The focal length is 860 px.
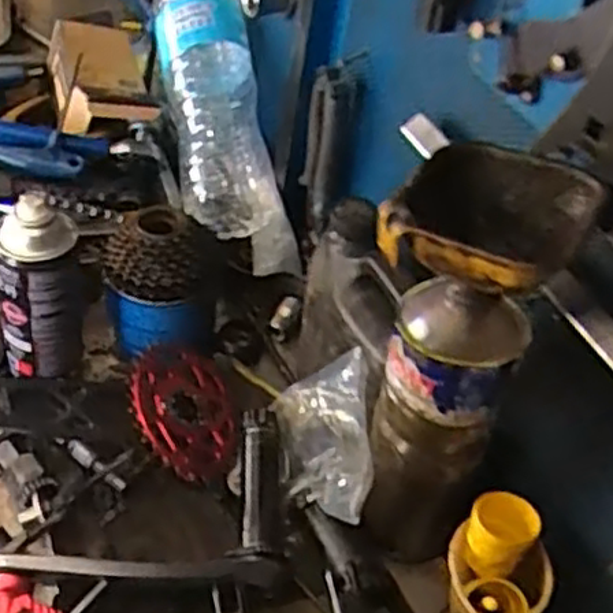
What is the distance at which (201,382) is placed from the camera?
2.407 feet

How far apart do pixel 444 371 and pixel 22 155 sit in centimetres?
48.0

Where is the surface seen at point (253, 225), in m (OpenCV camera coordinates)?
(-0.052, -0.077, 0.824)

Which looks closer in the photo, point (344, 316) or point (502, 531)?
point (502, 531)

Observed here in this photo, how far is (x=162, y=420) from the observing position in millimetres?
666

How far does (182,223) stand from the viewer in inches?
28.22

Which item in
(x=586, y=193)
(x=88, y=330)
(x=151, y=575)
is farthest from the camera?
(x=88, y=330)

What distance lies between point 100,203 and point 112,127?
0.103 meters

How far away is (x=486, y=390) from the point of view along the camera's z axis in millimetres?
512

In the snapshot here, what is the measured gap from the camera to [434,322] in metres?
0.522

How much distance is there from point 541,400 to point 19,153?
19.93 inches

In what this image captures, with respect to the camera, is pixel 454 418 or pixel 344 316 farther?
pixel 344 316

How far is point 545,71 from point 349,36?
10.41 inches

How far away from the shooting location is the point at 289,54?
823 mm

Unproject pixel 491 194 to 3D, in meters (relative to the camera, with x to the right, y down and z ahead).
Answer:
(0.100, -0.060, 0.493)

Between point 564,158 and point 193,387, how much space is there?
1.169 feet

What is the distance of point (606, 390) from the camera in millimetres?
583

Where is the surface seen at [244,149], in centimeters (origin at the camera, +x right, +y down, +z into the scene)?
(-6.2, -15.2, 84.6)

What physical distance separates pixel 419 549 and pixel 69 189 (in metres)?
0.435

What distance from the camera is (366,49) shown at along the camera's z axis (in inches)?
27.69

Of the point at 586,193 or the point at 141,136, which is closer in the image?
the point at 586,193

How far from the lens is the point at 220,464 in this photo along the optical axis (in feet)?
2.204

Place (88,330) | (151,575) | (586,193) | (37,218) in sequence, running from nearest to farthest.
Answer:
(586,193), (151,575), (37,218), (88,330)
